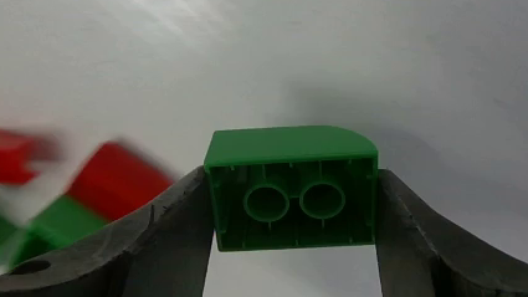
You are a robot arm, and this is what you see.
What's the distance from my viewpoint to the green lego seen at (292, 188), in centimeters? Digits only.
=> 13.6
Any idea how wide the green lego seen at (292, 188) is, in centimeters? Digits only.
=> 4.5
